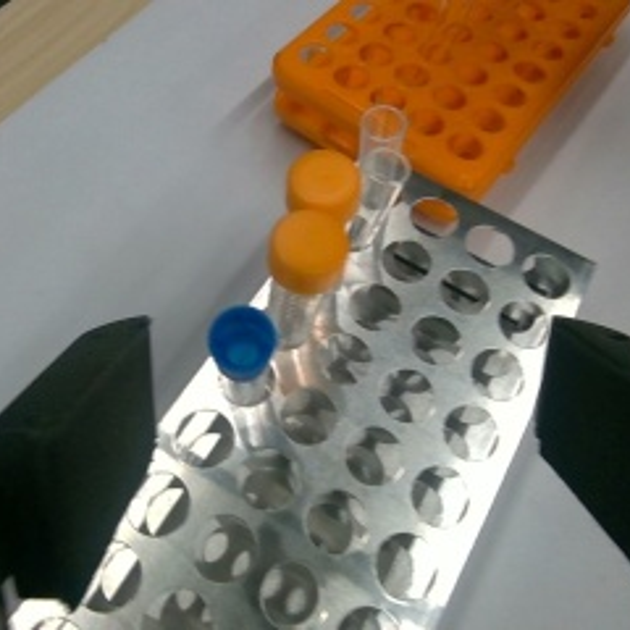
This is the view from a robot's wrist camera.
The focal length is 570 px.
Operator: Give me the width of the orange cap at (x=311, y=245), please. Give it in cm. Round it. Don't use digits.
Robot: two centimetres
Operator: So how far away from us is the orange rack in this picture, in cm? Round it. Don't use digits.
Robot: thirty centimetres
